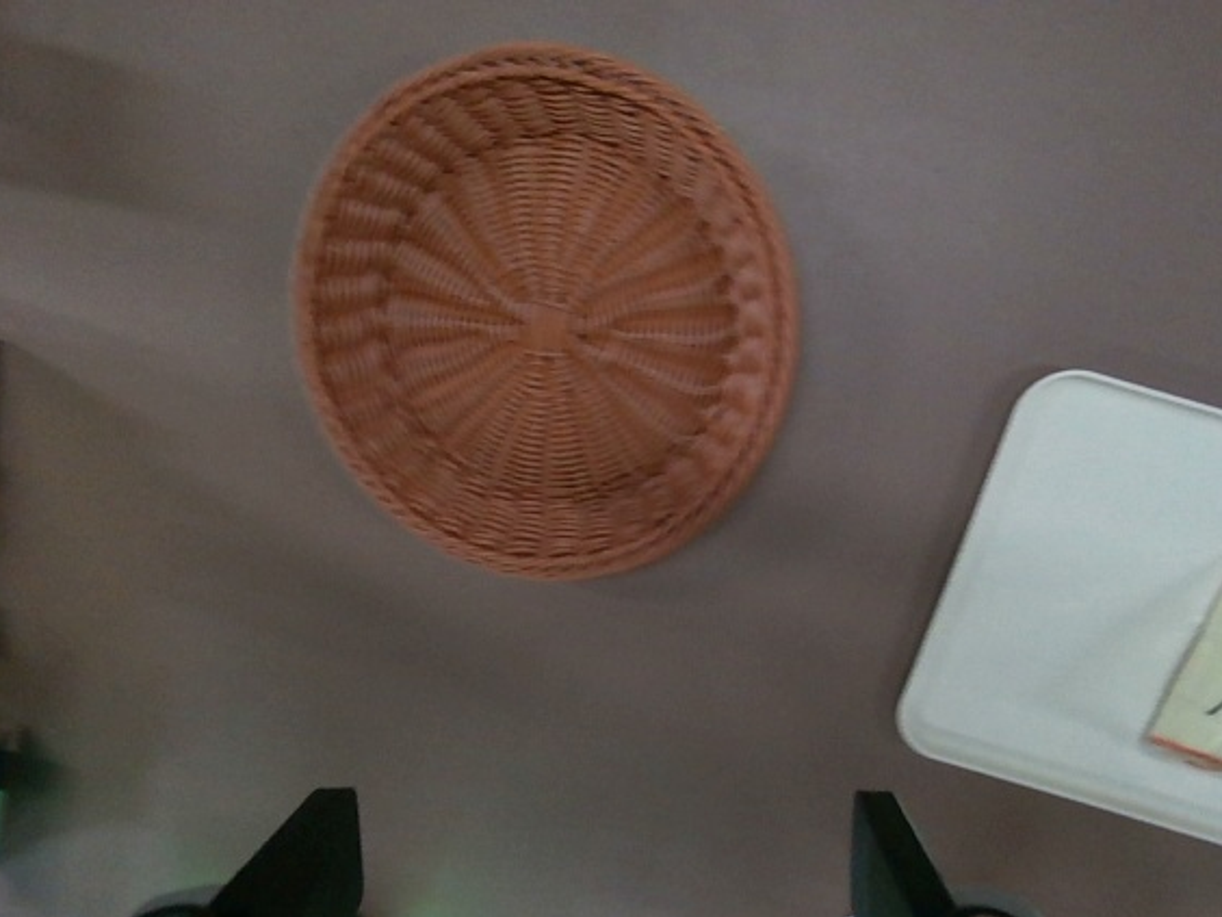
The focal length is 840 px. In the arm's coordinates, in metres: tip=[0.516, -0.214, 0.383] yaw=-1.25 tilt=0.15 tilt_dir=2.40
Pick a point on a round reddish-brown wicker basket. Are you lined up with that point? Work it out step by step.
Round reddish-brown wicker basket: pixel (547, 282)
Going straight down, the gripper lands at: (725, 487)
Offset right in the image ≈ -0.108 m
Offset up in the image ≈ 0.116 m
Image right, in the arm's axes = (cos(yaw), sin(yaw)) = (cos(-1.25), sin(-1.25)) = (0.315, -0.949)
Image up, in the arm's axes = (-sin(yaw), cos(yaw)) = (0.949, 0.315)
Move = offset right × image right + offset up × image up = -0.108 × (0.315, -0.949) + 0.116 × (0.949, 0.315) = (0.076, 0.139) m
Target = tip + move = (0.516, -0.214) + (0.076, 0.139) = (0.592, -0.075) m
Length of the move = √(0.076² + 0.139²) = 0.158 m
Lined up (within 0.02 m)? 0.158 ≥ 0.02, so no
